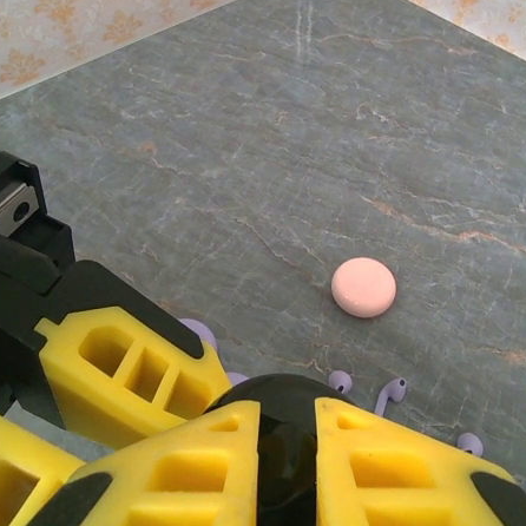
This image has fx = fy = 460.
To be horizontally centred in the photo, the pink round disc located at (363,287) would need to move left.
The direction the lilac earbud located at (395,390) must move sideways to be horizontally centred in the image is left.
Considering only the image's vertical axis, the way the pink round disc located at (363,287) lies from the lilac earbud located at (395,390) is up.
